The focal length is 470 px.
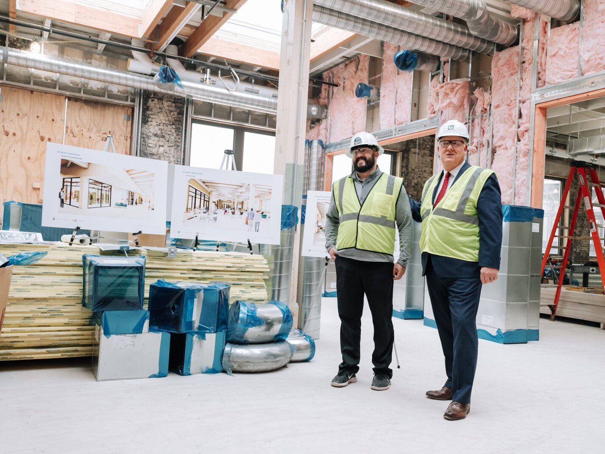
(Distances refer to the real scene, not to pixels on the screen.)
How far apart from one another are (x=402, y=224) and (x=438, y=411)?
1.13m

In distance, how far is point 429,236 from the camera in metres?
2.82

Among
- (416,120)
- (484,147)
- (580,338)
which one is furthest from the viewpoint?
(416,120)

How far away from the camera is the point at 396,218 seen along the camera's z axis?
3130 millimetres

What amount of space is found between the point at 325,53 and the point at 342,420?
7.77m

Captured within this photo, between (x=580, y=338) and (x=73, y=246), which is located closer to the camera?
(x=73, y=246)

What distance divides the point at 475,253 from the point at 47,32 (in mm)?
8620

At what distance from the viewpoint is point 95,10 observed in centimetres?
791

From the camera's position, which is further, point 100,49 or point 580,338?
point 100,49

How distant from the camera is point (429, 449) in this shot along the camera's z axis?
7.18 ft

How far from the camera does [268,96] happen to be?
9658 mm

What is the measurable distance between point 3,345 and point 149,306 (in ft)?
3.06

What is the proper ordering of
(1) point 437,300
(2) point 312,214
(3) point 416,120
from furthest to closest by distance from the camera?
(3) point 416,120
(2) point 312,214
(1) point 437,300

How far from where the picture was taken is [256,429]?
7.56ft

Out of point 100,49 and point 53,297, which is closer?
point 53,297

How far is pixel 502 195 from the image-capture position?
6.32 metres

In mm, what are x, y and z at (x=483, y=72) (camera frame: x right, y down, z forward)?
(2719, -2319, 7203)

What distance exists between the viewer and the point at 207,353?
3.24 meters

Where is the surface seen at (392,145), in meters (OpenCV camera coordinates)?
(2.19, -2.00, 11.67)

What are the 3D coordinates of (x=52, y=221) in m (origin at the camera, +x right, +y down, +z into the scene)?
(-1.77, -0.04, 3.31)

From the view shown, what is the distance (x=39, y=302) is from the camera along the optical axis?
308 cm

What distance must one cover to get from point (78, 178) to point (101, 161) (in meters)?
0.20

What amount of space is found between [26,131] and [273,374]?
25.3 ft
